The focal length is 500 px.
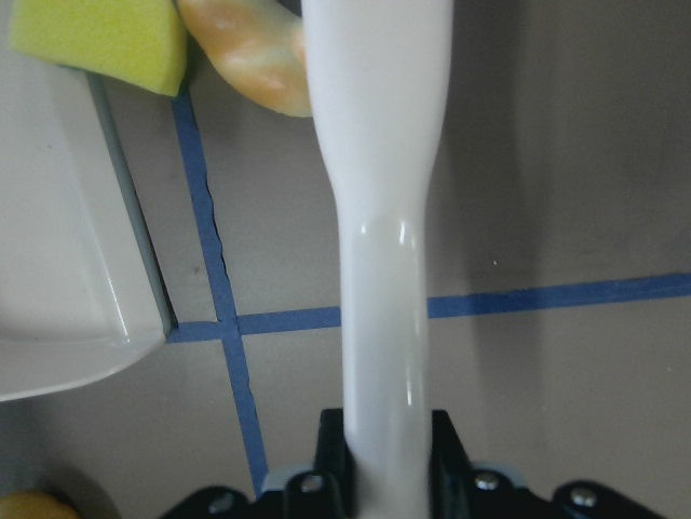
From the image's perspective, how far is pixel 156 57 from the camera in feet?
0.623

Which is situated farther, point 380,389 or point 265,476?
point 265,476

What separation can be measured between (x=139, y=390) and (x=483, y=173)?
0.198 meters

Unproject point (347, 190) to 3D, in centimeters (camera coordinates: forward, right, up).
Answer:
(13.2, -0.1, 1.7)

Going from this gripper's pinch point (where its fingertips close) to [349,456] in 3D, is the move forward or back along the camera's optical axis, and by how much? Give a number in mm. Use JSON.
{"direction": "back", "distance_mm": 26}

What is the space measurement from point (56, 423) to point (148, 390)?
2.38 inches

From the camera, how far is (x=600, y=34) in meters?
0.186

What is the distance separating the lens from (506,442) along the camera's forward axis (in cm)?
23.4

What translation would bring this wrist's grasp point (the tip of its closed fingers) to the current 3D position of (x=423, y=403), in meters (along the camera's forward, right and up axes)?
(-0.029, 0.008, 0.022)

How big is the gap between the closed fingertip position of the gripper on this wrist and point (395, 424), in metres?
0.037

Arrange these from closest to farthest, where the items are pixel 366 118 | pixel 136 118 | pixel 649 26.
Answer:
pixel 366 118 → pixel 649 26 → pixel 136 118

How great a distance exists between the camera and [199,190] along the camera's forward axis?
222mm

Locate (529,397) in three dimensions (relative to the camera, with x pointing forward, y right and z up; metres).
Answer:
(0.227, 0.081, -0.064)

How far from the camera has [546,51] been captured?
7.46 inches

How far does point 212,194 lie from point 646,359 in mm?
203

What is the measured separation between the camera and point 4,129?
22.4 centimetres

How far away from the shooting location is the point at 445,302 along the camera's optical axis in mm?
220

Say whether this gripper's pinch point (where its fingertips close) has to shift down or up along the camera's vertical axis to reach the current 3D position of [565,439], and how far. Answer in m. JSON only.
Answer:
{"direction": "down", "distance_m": 0.025}

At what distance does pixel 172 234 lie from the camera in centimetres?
22.9

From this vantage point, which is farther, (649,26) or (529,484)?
(529,484)

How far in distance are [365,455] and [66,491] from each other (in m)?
0.237

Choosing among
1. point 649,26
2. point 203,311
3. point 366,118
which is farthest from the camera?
point 203,311

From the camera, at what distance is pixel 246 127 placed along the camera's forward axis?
21.2cm

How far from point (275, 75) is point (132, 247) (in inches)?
4.25

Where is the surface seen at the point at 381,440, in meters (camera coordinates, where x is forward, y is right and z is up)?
(0.127, 0.008, -0.047)

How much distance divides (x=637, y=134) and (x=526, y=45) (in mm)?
55

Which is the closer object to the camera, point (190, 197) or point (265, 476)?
point (190, 197)
